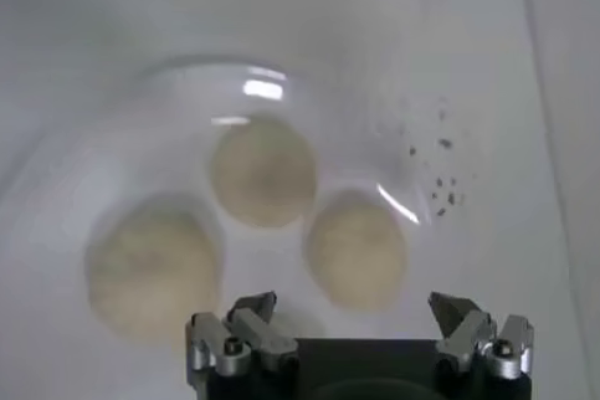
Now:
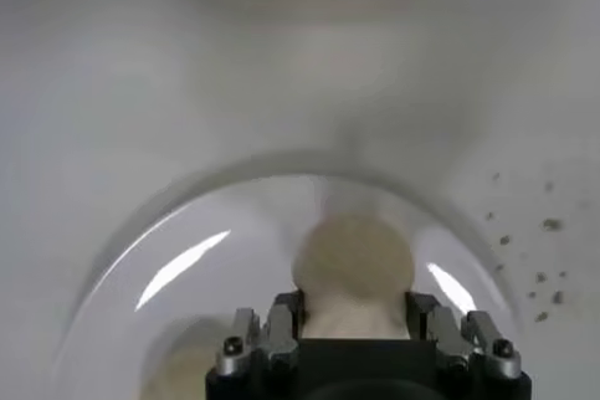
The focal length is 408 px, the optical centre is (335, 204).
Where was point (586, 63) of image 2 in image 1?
out of view
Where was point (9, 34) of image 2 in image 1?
out of view
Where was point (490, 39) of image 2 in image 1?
out of view
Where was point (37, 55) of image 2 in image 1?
out of view
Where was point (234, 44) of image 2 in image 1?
out of view
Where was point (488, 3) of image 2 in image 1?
out of view
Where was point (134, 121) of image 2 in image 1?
out of view
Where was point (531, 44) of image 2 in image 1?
out of view
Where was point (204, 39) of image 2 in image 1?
out of view
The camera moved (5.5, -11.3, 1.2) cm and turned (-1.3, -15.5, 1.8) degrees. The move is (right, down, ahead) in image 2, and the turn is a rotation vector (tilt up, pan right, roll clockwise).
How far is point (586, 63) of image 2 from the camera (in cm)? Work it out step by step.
Same point in image 1: out of view, so can't triangulate
Depth: about 35.0 cm
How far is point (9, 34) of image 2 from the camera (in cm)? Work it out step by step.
Same point in image 1: out of view, so can't triangulate
Depth: about 31.1 cm
